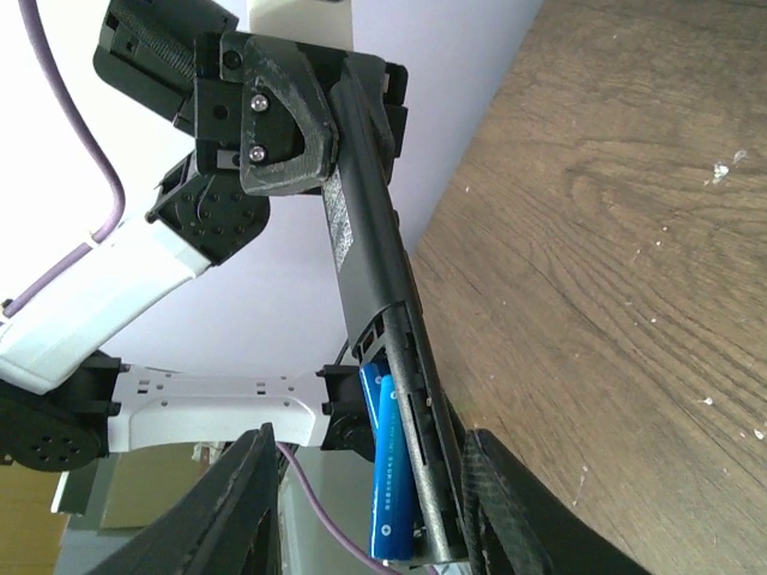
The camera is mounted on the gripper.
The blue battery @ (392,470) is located 0.7 cm from the end effector's fingertips.
